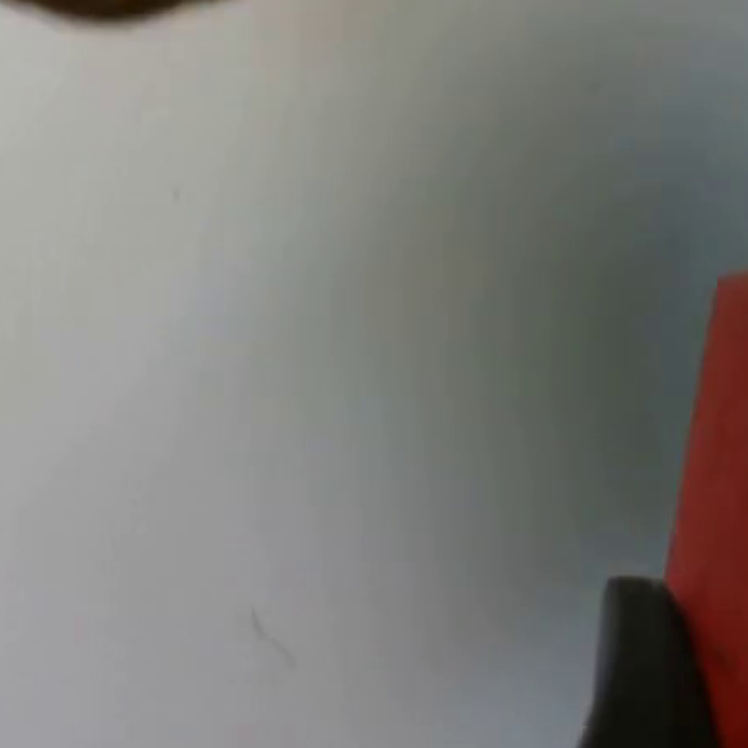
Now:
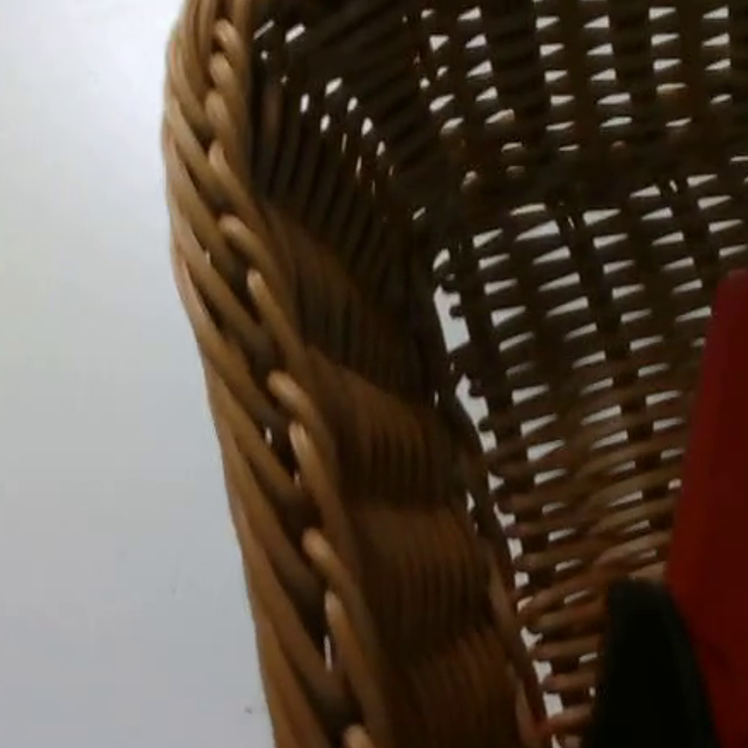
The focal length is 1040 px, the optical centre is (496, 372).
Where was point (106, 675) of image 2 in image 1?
out of view
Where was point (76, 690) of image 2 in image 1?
out of view
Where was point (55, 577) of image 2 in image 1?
out of view
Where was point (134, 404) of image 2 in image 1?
out of view
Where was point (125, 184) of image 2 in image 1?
out of view
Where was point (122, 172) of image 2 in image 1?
out of view
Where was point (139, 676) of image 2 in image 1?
out of view
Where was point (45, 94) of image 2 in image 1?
out of view
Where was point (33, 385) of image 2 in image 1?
out of view
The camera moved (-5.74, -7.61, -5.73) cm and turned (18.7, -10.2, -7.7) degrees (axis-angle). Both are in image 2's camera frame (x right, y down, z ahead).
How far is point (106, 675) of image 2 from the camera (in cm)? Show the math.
Match in image 1: out of view, so can't triangulate
Depth: about 30.4 cm
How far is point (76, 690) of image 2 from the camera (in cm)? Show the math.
Match in image 1: out of view, so can't triangulate
Depth: about 30.2 cm
